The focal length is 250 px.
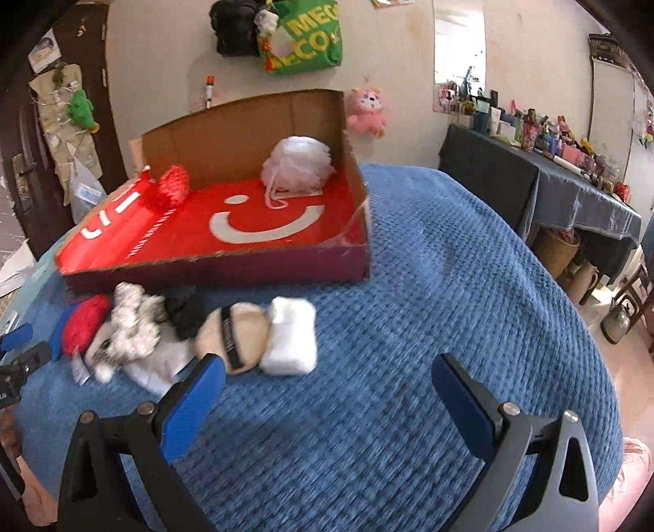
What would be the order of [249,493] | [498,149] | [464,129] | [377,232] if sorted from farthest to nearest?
[464,129], [498,149], [377,232], [249,493]

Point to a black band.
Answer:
(229, 335)

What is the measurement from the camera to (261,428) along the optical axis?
0.113 m

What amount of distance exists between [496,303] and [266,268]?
0.176 meters

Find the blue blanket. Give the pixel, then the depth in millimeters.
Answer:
(450, 287), 181 millimeters

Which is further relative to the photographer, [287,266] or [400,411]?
[287,266]

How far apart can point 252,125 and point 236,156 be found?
0.191 ft

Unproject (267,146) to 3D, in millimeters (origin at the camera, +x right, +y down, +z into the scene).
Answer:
(-90, -210, 333)

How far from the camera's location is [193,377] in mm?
83

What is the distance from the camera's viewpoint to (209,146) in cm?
32.4

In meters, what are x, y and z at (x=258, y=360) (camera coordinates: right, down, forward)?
(-0.041, 0.045, 0.139)

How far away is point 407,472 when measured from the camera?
3.62 inches

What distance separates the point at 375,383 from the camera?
0.131 meters

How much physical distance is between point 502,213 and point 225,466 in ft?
3.074

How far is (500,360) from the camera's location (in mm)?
129

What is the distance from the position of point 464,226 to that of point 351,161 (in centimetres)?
14.4

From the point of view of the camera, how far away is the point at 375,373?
0.443 feet

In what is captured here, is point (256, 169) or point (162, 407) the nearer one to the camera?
point (162, 407)

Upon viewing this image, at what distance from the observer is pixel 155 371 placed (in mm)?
129

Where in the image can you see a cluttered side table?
(552, 172)
